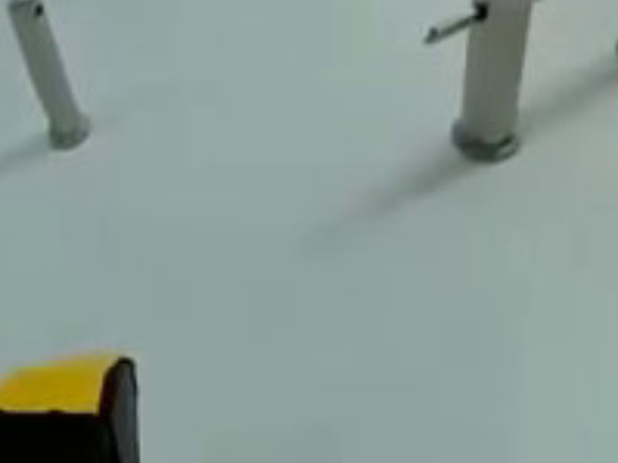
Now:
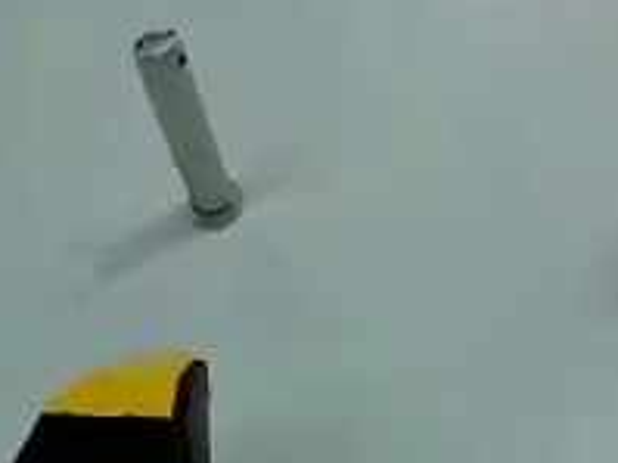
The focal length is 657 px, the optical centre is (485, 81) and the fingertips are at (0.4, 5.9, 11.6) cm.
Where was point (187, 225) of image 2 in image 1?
[45, 148]
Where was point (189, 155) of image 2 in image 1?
[46, 90]
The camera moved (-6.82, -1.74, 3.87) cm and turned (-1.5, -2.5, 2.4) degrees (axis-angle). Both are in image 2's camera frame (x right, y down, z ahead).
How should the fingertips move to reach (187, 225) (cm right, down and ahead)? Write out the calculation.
In image 1: (45, 148)
Lens distortion: too large to triangulate
Depth ≈ 18.5 cm
Right of the camera ≈ -9.2 cm
Down from the camera ≈ 4.5 cm
From the fingertips = (right, down, depth) - fingertips = (-9.2, 4.5, 18.5) - (0.4, 5.9, 11.6) = (-9.6, -1.4, 6.9) cm
Between the fingers? no
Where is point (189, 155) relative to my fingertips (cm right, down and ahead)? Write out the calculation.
In image 1: (46, 90)
Lens distortion: too large to triangulate
Depth ≈ 17.0 cm
Right of the camera ≈ -8.3 cm
Down from the camera ≈ 2.1 cm
From the fingertips = (right, down, depth) - fingertips = (-8.3, 2.1, 17.0) - (0.4, 5.9, 11.6) = (-8.7, -3.8, 5.4) cm
Between the fingers? no
